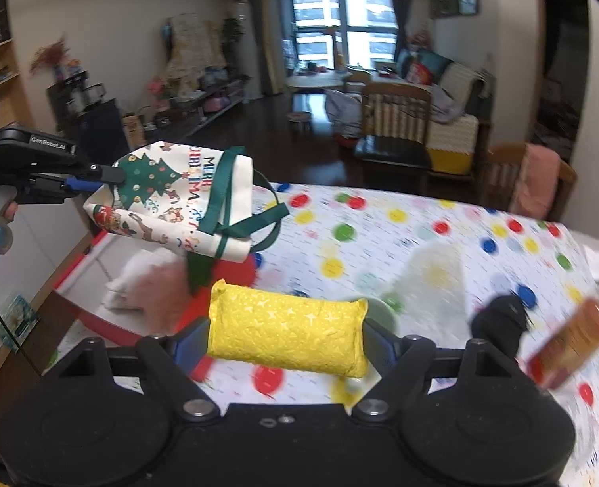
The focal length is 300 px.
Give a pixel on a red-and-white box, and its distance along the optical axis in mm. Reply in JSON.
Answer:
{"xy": [83, 269], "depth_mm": 406}

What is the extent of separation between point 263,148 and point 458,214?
2.419 meters

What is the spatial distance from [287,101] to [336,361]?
4.464 m

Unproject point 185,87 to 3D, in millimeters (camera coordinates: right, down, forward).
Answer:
(-1310, -1835, 2930)

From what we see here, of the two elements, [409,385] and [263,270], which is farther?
[263,270]

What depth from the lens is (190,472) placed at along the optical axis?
0.038m

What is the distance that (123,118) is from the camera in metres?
2.075

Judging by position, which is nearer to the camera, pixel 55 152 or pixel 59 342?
pixel 55 152

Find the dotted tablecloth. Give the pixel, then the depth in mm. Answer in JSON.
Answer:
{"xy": [412, 237], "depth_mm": 523}

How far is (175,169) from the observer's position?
0.934ft

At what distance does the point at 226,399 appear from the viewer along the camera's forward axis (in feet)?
1.062

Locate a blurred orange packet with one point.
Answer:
(571, 340)

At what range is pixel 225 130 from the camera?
3.300m

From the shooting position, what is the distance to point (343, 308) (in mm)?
138

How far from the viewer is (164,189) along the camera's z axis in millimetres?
278

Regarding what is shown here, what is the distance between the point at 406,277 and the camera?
45.2 cm

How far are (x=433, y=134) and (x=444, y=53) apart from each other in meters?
1.910

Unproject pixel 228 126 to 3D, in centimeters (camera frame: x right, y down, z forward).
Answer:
(-85.8, -145.4, 338.4)

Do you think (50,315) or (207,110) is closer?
(50,315)

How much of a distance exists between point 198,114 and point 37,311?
2.685 m
